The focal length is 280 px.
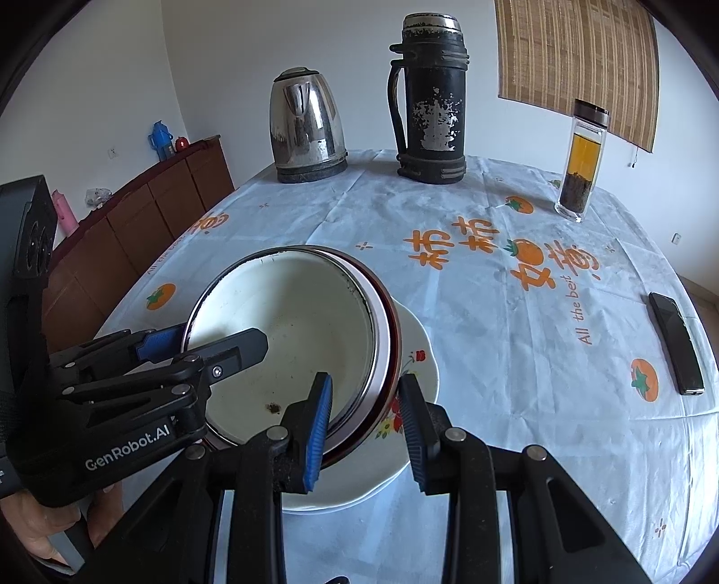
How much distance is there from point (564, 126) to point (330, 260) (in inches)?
74.17

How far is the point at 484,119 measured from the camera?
49.42 inches

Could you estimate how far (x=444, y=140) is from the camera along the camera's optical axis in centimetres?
39.4

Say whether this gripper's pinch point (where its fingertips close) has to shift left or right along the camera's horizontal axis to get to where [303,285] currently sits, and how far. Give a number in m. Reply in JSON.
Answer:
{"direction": "left", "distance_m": 0.036}

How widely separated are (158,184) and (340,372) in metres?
2.126

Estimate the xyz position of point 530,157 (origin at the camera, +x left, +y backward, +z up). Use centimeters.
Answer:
(-105.7, -130.9, 95.5)

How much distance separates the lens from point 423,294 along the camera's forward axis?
0.271 metres

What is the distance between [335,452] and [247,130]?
2.370m

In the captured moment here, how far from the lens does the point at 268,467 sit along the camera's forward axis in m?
0.063

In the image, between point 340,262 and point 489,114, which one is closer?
point 340,262

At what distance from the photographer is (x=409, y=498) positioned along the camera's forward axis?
5.86 inches

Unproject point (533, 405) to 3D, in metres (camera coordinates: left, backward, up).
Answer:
(-0.137, -0.180, -0.077)

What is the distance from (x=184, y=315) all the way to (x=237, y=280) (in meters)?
0.193

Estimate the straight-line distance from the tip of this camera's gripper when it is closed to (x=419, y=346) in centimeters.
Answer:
6.5

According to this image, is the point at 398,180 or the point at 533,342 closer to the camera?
the point at 533,342

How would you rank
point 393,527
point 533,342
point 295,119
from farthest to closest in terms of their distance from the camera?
point 295,119 → point 533,342 → point 393,527

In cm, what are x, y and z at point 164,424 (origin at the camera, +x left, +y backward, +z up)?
(6.1, -6.4, -3.6)

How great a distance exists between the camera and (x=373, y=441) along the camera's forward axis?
0.152m

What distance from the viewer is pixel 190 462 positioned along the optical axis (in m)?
0.059

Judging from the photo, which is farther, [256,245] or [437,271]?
[256,245]

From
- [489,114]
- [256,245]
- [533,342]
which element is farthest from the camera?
[489,114]

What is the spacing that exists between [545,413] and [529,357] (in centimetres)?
5.4

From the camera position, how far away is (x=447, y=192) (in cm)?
42.4

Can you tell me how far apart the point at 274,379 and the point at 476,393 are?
0.489 feet

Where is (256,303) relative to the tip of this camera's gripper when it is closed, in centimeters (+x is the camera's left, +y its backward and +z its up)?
(6.7, -3.4, 4.0)

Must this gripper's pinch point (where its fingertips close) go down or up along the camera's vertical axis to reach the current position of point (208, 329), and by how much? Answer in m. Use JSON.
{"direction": "up", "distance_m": 0.025}

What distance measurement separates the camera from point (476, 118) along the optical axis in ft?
4.167
